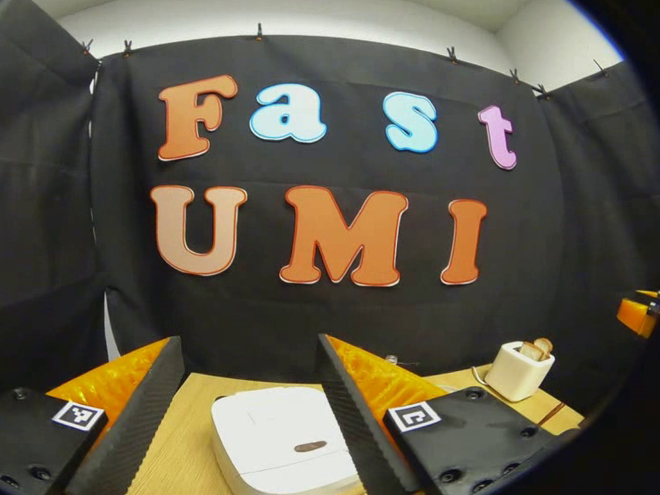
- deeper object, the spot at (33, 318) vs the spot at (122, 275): the spot at (122, 275)
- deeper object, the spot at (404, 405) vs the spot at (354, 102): the spot at (354, 102)
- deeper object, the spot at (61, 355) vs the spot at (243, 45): the spot at (243, 45)
